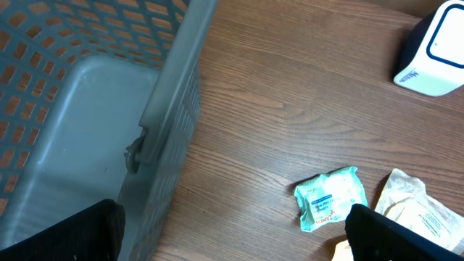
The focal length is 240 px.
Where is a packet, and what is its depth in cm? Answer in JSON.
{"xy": [328, 194], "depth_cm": 36.6}
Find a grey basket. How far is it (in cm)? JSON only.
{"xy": [92, 78], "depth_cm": 40.0}
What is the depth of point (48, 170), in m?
0.372
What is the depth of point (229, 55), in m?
0.434
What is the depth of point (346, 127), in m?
0.409
